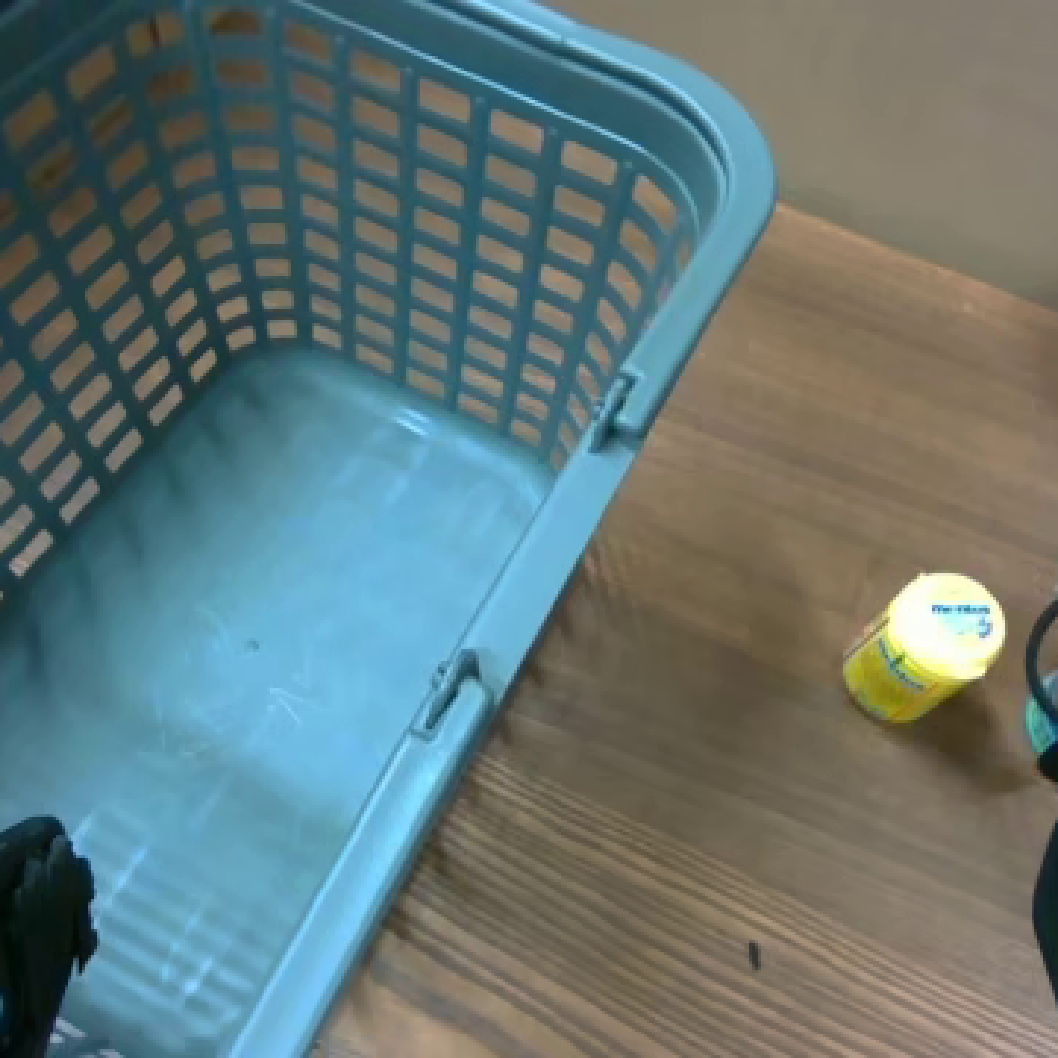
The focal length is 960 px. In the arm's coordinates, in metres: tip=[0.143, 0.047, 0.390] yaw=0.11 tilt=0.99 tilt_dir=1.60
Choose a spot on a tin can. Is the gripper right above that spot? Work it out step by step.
Tin can: pixel (930, 645)
Spot straight below the gripper: (451, 1037)
Gap right in the image ~ 0.225 m
Gap up in the image ~ 0.174 m
Image right, in the arm's axes = (cos(yaw), sin(yaw)) = (cos(0.11), sin(0.11)) = (0.994, 0.110)
Image up, in the arm's axes = (-sin(yaw), cos(yaw)) = (-0.110, 0.994)
Move = gap right * image right + gap up * image up = 0.225 * (0.994, 0.110) + 0.174 * (-0.110, 0.994) = (0.205, 0.198) m
New position = tip + move = (0.143, 0.047) + (0.205, 0.198) = (0.348, 0.245) m
Distance to move = sqrt(0.205**2 + 0.198**2) = 0.285 m
Lined up (within 0.02 m)? 0.285 >= 0.02, so no
